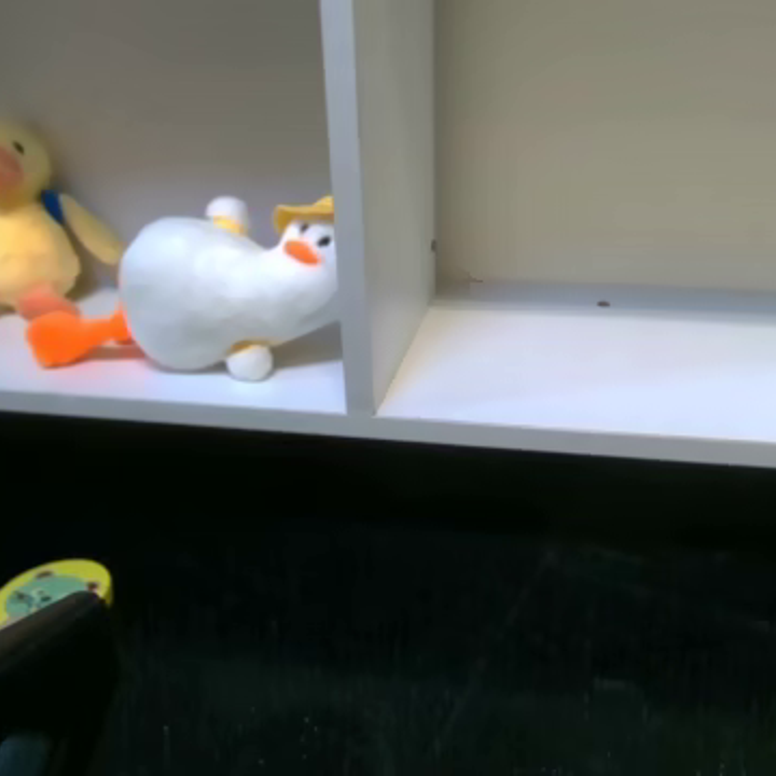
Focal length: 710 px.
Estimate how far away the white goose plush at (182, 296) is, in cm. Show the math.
Real span ≈ 7.4 cm
Edges: (181, 219), (184, 370)
Apparent span = √((184 - 181)² + (370 - 219)²) = 151 px
Distance = focal length × real span / apparent span = 710 × 7.4 / 151 = 34.8 cm
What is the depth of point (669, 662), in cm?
30.7
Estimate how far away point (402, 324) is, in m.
0.373
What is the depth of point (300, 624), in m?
0.329
